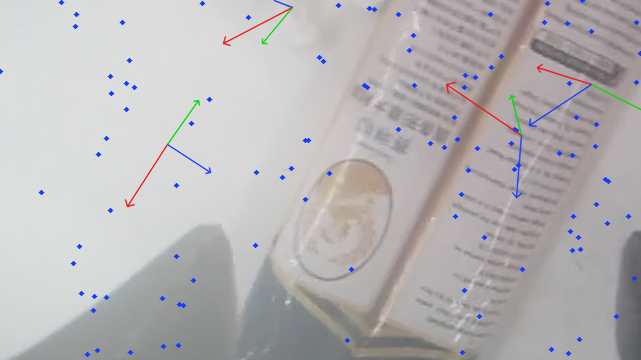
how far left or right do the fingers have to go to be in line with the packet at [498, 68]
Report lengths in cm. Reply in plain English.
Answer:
About 2.6 cm right.
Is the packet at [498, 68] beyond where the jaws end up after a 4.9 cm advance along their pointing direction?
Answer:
Yes.
